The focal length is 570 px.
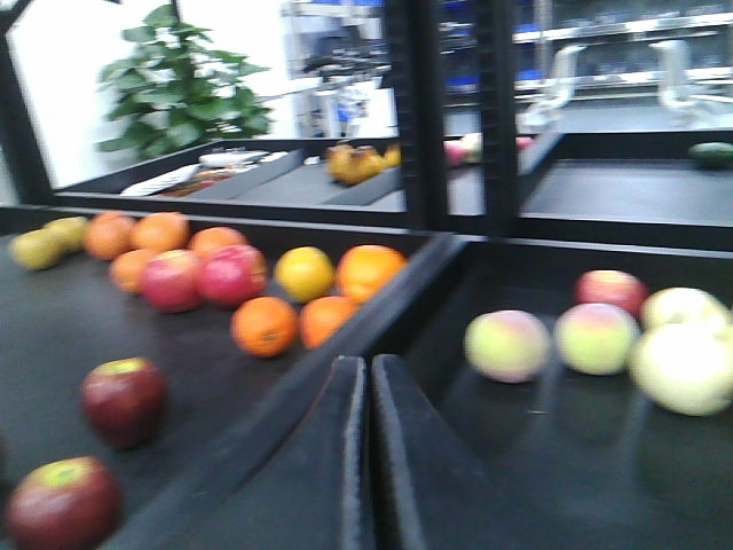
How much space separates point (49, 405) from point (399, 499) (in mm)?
705

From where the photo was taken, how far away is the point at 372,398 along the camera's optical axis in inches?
4.05

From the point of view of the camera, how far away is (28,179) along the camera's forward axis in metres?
1.401

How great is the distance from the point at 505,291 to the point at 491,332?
236mm

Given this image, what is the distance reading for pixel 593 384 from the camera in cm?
59.9

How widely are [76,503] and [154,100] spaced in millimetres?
2622

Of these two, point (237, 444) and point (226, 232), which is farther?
point (226, 232)

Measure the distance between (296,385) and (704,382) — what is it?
0.365m

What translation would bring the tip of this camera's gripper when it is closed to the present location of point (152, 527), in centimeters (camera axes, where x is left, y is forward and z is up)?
(14.1, 26.0, -14.9)

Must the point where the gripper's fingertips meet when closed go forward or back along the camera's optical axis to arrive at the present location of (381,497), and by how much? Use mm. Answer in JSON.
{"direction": "back", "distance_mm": 27}

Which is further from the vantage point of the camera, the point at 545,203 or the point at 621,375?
the point at 545,203

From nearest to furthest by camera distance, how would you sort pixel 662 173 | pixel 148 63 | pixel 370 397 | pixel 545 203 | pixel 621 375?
1. pixel 370 397
2. pixel 621 375
3. pixel 545 203
4. pixel 662 173
5. pixel 148 63

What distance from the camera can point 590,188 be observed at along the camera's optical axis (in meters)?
1.247

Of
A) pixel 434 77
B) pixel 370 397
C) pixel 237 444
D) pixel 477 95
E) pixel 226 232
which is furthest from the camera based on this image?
pixel 226 232

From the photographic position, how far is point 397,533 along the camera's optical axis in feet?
0.221

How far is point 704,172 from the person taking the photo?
1.275 m

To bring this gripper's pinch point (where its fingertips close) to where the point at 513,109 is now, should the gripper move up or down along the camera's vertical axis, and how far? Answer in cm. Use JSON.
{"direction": "up", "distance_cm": 24.2}

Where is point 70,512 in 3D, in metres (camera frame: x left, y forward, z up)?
(0.206, 0.402, -0.179)

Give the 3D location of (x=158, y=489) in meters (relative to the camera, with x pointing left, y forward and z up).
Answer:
(0.182, 0.506, -0.205)

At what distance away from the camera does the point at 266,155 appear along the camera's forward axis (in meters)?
1.864

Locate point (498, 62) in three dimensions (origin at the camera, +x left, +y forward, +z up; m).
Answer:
(-0.180, 0.765, 0.263)

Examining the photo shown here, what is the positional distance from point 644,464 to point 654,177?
96.9 centimetres

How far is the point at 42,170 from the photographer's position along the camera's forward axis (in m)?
1.409

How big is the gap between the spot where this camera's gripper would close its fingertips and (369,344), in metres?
0.468

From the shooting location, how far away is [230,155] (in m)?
1.823

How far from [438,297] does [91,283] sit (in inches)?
25.79

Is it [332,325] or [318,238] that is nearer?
[332,325]
